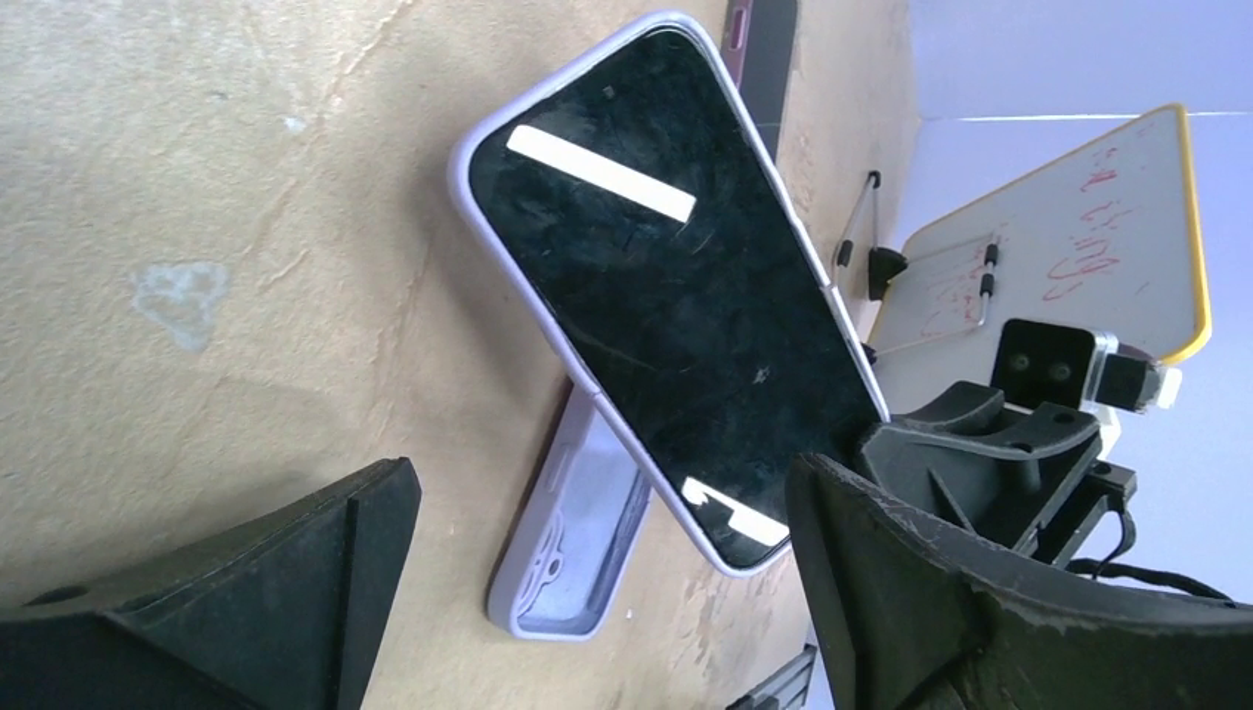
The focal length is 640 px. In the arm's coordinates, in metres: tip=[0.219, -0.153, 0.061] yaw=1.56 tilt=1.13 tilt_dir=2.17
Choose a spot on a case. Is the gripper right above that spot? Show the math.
Case: pixel (574, 537)
Spot straight below the gripper: (426, 420)
Gap right in the image: about 0.064 m
Gap up in the image: about -0.070 m
Image right, in the arm's axes = (cos(yaw), sin(yaw)) = (cos(1.56), sin(1.56)) = (0.011, 1.000)
Image up, in the arm's axes = (-sin(yaw), cos(yaw)) = (-1.000, 0.011)
Move = gap right * image right + gap up * image up = 0.064 * (0.011, 1.000) + (-0.070) * (-1.000, 0.011) = (0.071, 0.063) m
Goal = tip + move = (0.219, -0.153) + (0.071, 0.063) = (0.290, -0.090) m
Distance to move = sqrt(0.071^2 + 0.063^2) = 0.095 m
Lined up (within 0.02 m)? 0.095 >= 0.02, so no
